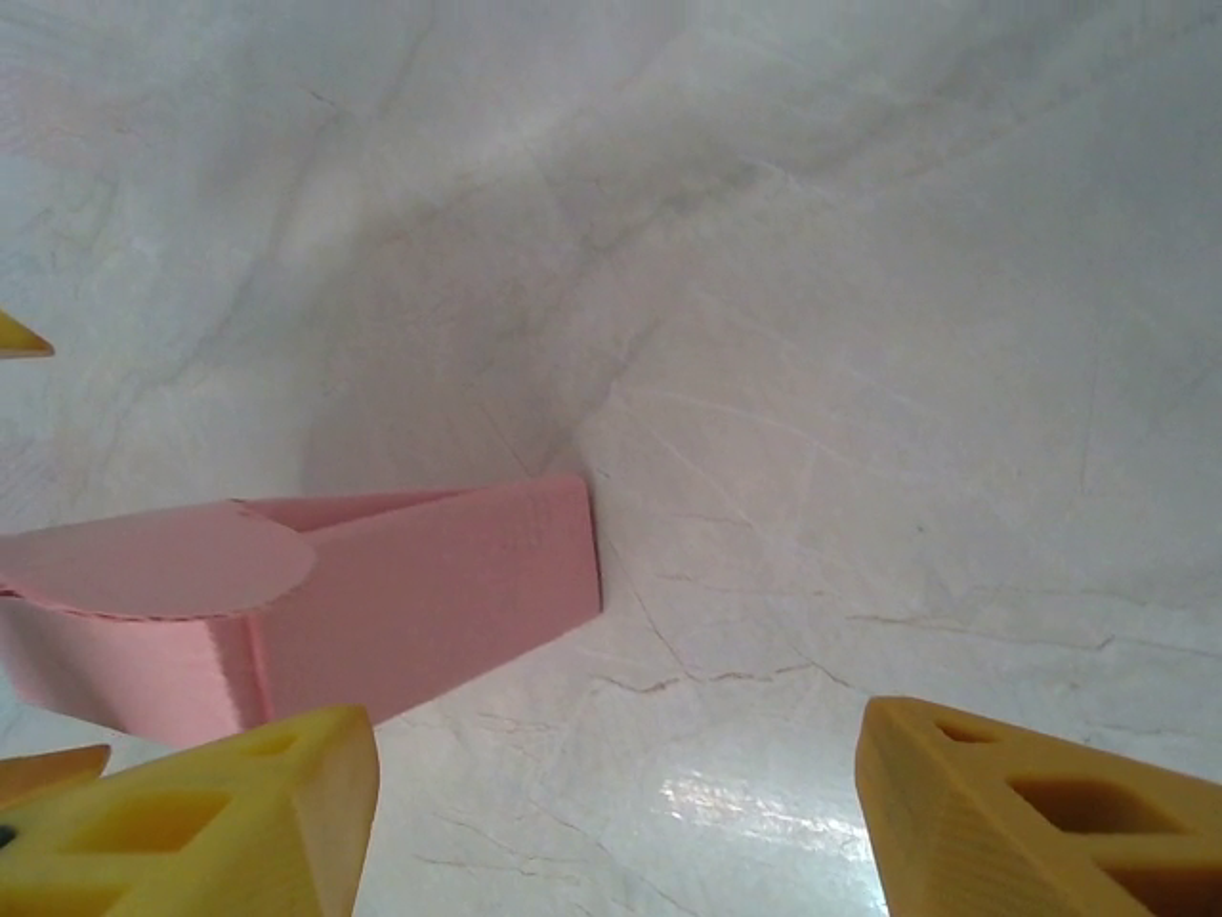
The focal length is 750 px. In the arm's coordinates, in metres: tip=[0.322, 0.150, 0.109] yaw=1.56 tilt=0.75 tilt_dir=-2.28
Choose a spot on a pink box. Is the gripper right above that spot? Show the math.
Pink box: at (188, 625)
Going straight down, the gripper lands at: (862, 610)
Offset right in the picture ≈ -0.087 m
Offset up in the picture ≈ 0.006 m
Picture right, in the arm's axes = (cos(yaw), sin(yaw)) = (cos(1.56), sin(1.56)) = (0.011, 1.000)
Picture up, in the arm's axes = (-sin(yaw), cos(yaw)) = (-1.000, 0.011)
Move = offset right × picture right + offset up × picture up = -0.087 × (0.011, 1.000) + 0.006 × (-1.000, 0.011) = (-0.007, -0.087) m
Target = tip + move = (0.322, 0.150) + (-0.007, -0.087) = (0.315, 0.063) m
Distance to move = √((-0.007)² + (-0.087)²) = 0.087 m
Lined up (within 0.02 m)? 0.087 ≥ 0.02, so no
